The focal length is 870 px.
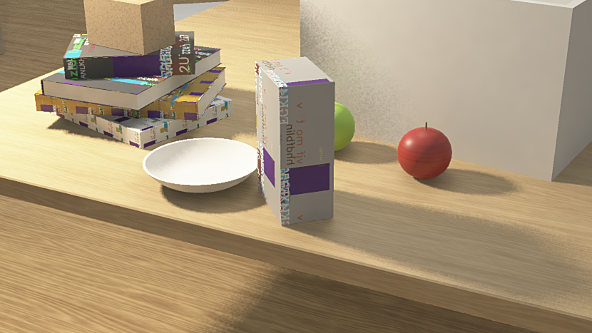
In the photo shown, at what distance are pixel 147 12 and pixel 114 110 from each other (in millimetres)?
148

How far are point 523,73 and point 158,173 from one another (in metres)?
0.468

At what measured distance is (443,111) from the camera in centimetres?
114.5

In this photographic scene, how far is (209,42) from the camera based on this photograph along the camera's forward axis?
168.8 cm

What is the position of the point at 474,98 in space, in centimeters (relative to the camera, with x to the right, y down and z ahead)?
(22.9, -8.8, 111.2)

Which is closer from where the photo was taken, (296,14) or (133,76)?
(133,76)

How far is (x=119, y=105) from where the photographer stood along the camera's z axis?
3.917 feet

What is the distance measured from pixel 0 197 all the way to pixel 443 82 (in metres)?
1.874

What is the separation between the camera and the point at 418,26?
1123mm

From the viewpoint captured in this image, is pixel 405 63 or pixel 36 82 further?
pixel 36 82

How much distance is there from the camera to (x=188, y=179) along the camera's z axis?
1094 mm

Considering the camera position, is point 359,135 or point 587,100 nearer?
point 587,100

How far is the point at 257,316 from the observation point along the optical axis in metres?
2.038

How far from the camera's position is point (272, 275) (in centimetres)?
221.0

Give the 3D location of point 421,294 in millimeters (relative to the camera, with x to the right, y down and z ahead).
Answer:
(129, 131, 888)

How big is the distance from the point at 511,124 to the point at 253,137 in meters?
0.358

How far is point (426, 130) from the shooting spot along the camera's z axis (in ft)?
3.544
